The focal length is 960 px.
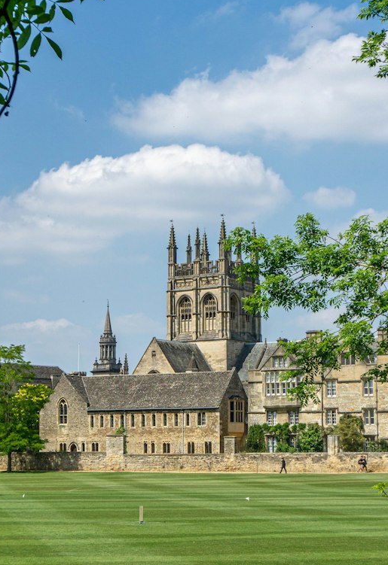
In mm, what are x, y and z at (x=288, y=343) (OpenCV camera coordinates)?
(1262, 810, 12823)

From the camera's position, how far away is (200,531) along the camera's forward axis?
2609cm

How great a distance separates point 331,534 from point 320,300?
45.6 ft

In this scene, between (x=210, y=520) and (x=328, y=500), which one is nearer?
(x=210, y=520)

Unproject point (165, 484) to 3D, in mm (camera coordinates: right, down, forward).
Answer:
(-1621, 11463, 54701)

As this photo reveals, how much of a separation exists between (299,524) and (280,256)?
1686cm

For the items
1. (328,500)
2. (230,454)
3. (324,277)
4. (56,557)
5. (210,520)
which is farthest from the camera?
(230,454)

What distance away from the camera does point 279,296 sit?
13389mm

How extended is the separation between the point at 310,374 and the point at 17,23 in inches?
370

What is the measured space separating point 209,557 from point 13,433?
5476 centimetres

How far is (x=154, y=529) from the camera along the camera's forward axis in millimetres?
26557

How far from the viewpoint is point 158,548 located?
2190 cm

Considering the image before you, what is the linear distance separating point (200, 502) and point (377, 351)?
26.7 metres

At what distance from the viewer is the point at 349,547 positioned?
2248cm

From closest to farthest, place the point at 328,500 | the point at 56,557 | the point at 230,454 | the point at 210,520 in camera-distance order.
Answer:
1. the point at 56,557
2. the point at 210,520
3. the point at 328,500
4. the point at 230,454

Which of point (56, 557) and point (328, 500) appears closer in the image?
point (56, 557)

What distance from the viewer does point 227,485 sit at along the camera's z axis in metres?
53.5

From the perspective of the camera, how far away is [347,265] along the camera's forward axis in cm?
1307

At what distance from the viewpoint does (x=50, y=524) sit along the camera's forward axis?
27951 millimetres

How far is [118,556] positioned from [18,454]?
60.2 metres

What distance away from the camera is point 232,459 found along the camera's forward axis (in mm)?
77256

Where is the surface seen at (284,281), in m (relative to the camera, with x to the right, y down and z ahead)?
(1.26, -0.01, 13.42)

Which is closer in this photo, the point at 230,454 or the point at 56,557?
the point at 56,557
